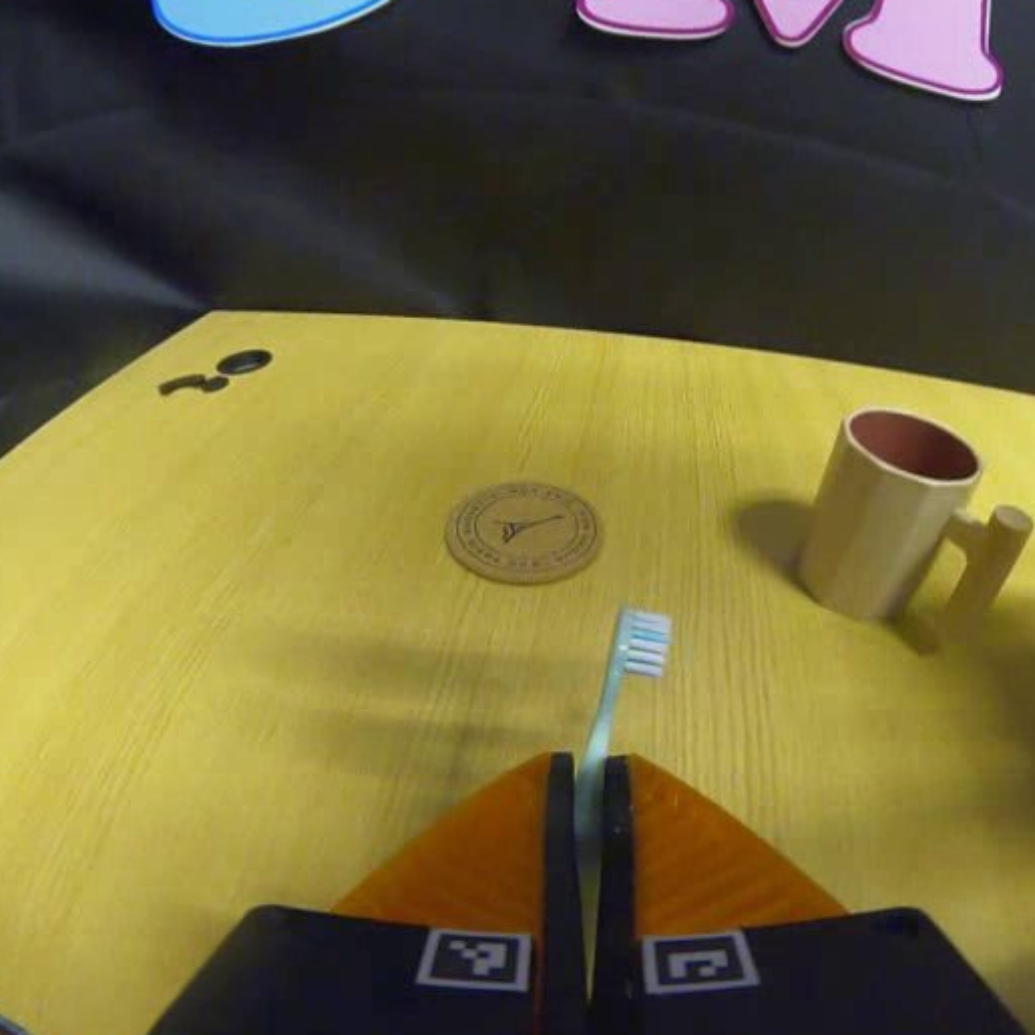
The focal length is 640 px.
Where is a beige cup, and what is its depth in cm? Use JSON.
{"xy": [885, 515], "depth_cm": 29.5}
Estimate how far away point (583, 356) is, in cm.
59.4
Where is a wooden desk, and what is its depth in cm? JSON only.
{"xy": [155, 670], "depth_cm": 25.3}
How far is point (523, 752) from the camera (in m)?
0.25
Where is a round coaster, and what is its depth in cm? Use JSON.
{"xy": [523, 531], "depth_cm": 37.6}
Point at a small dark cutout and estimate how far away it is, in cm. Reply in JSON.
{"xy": [252, 362], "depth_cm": 53.3}
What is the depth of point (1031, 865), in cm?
19.7
